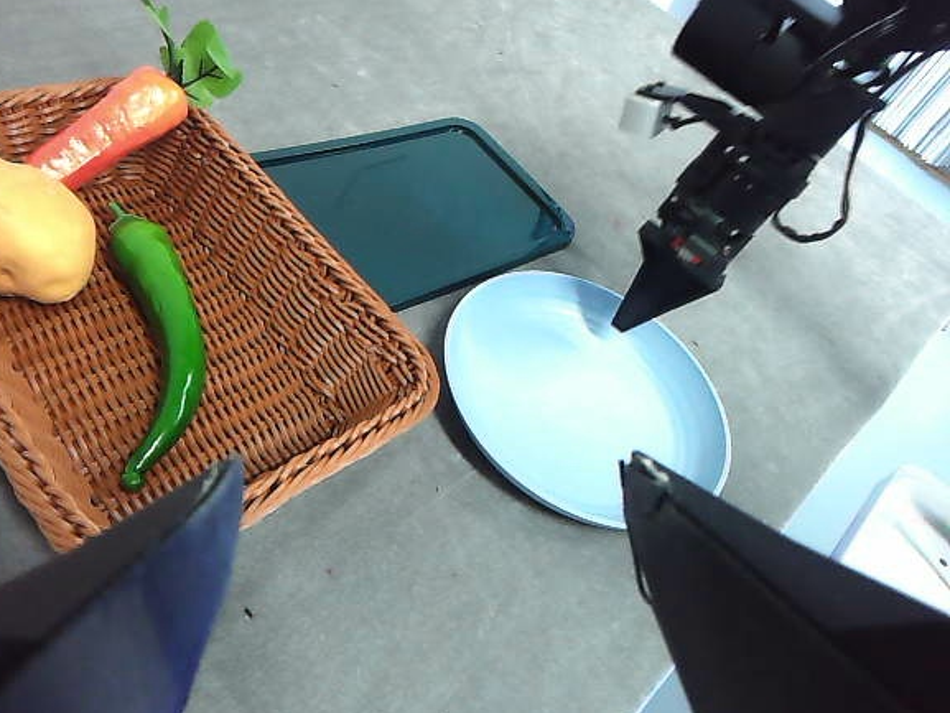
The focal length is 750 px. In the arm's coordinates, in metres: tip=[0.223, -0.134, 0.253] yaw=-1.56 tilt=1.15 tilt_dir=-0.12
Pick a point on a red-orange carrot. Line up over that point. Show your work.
Red-orange carrot: at (147, 104)
Where the gripper would land: below the image
Error right in the image ≈ -0.130 m
Error up in the image ≈ 0.328 m
Image right, in the arm's axes = (cos(yaw), sin(yaw)) = (cos(-1.56), sin(-1.56)) = (0.011, -1.000)
Image up, in the arm's axes = (-sin(yaw), cos(yaw)) = (1.000, 0.011)
Move = error right × image right + error up × image up = -0.130 × (0.011, -1.000) + 0.328 × (1.000, 0.011) = (0.327, 0.134) m
Target = tip + move = (0.223, -0.134) + (0.327, 0.134) = (0.550, 0.000) m
Length of the move = √(0.327² + 0.134²) = 0.353 m
Already lined up (within 0.02 m)? 0.353 ≥ 0.02, so no
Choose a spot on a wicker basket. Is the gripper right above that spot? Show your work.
Wicker basket: at (318, 376)
Where the gripper would land: below the image
Error right in the image ≈ -0.005 m
Error up in the image ≈ 0.208 m
Image right, in the arm's axes = (cos(yaw), sin(yaw)) = (cos(-1.56), sin(-1.56)) = (0.011, -1.000)
Image up, in the arm's axes = (-sin(yaw), cos(yaw)) = (1.000, 0.011)
Move = error right × image right + error up × image up = -0.005 × (0.011, -1.000) + 0.208 × (1.000, 0.011) = (0.208, 0.007) m
Target = tip + move = (0.223, -0.134) + (0.208, 0.007) = (0.431, -0.127) m
Length of the move = √(0.208² + 0.007²) = 0.208 m
Lined up (within 0.02 m)? 0.208 ≥ 0.02, so no
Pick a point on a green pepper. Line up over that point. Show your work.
Green pepper: at (144, 249)
Where the gripper would land: below the image
Error right in the image ≈ -0.110 m
Error up in the image ≈ 0.244 m
Image right, in the arm's axes = (cos(yaw), sin(yaw)) = (cos(-1.56), sin(-1.56)) = (0.011, -1.000)
Image up, in the arm's axes = (-sin(yaw), cos(yaw)) = (1.000, 0.011)
Move = error right × image right + error up × image up = -0.110 × (0.011, -1.000) + 0.244 × (1.000, 0.011) = (0.243, 0.113) m
Target = tip + move = (0.223, -0.134) + (0.243, 0.113) = (0.466, -0.021) m
Length of the move = √(0.243² + 0.113²) = 0.268 m
Already lined up (within 0.02 m)? 0.268 ≥ 0.02, so no
